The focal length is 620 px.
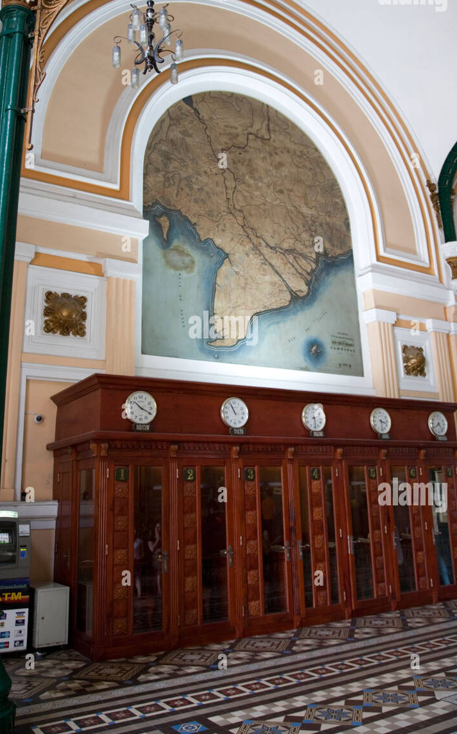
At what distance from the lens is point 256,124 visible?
10541 mm

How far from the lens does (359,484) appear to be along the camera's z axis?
8.47m

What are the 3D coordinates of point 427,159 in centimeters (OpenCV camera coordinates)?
(403, -421, 1261)

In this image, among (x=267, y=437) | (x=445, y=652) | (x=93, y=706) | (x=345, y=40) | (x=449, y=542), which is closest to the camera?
(x=93, y=706)

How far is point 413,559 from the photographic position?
8.83 m

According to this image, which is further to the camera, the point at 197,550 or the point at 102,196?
the point at 102,196

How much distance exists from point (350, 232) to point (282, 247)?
1854 millimetres

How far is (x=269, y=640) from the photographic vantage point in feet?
22.3

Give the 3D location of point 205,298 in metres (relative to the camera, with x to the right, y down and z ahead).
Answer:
(-0.34, -1.01, 9.12)

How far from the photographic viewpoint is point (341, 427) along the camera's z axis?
8.53m

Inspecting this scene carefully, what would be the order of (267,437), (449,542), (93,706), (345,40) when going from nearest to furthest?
(93,706), (267,437), (449,542), (345,40)

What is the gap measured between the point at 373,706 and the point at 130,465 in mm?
3280

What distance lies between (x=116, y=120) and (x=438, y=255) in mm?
6939

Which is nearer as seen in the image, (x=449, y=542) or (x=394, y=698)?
(x=394, y=698)

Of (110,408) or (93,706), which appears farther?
(110,408)

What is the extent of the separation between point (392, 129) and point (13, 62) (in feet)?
31.2

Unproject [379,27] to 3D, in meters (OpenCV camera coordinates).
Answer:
(2.63, -5.91, 10.76)

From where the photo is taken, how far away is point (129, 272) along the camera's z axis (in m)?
8.40

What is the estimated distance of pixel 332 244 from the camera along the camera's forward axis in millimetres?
10994

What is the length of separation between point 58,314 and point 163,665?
4311 mm

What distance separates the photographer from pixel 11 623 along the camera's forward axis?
618cm

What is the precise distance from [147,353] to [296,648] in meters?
4.12

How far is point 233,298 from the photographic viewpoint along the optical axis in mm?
9417
